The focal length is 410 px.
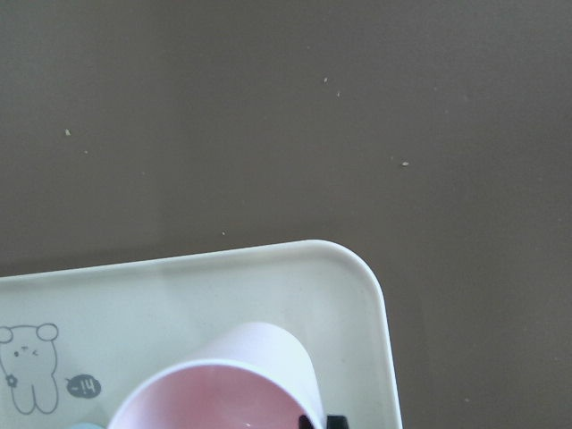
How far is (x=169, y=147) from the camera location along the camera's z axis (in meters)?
0.251

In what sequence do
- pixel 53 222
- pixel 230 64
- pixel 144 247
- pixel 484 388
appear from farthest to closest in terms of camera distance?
pixel 53 222
pixel 144 247
pixel 230 64
pixel 484 388

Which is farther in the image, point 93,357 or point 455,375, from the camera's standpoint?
point 93,357

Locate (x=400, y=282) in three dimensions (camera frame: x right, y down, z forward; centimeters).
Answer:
(5.9, 3.6, 21.4)

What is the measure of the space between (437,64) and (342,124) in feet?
0.178

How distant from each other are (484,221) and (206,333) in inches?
6.52

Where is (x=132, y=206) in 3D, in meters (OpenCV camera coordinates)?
(-0.097, -0.004, 0.260)

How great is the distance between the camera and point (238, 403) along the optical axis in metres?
0.228

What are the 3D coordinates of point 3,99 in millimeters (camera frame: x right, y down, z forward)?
(-199, -80, 288)

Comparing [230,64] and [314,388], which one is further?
[230,64]

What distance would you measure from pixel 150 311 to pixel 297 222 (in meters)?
0.110

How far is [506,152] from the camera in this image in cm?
19.8

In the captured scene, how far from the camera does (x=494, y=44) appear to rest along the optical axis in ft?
0.647

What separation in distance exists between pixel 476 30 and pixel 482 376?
0.169 m

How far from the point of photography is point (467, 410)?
20.7cm

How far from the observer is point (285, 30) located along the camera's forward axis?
227mm

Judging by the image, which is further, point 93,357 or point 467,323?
point 93,357

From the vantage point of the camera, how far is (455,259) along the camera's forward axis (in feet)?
0.677

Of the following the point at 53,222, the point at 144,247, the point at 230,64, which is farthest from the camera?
the point at 53,222

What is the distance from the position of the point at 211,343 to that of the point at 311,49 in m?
0.172

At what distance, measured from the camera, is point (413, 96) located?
0.209 m

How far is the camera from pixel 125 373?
0.265 metres

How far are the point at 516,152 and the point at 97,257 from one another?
0.250 metres
